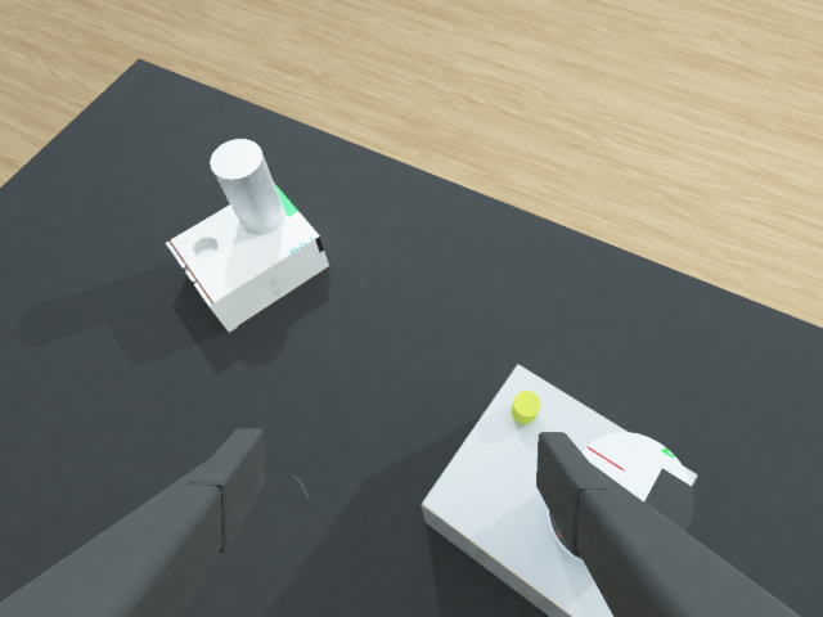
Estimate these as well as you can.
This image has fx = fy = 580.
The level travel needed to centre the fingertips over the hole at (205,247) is 7.7 inches.
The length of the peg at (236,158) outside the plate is 1.9 inches.
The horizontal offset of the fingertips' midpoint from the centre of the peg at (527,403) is 2.6 inches.
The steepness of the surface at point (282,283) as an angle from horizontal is 90°.
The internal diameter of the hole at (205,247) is 0.6 inches.
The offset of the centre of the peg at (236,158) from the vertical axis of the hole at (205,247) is 1.5 inches.
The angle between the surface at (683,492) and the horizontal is 0°.
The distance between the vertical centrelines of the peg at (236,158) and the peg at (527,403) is 7.4 inches.
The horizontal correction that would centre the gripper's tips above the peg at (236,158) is 7.7 inches.
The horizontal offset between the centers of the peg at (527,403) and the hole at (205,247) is 7.9 inches.
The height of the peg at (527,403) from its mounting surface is 0.4 inches.
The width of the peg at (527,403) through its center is 0.5 inches.
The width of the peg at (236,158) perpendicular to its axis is 1.0 inches.
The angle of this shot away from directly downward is 28°.
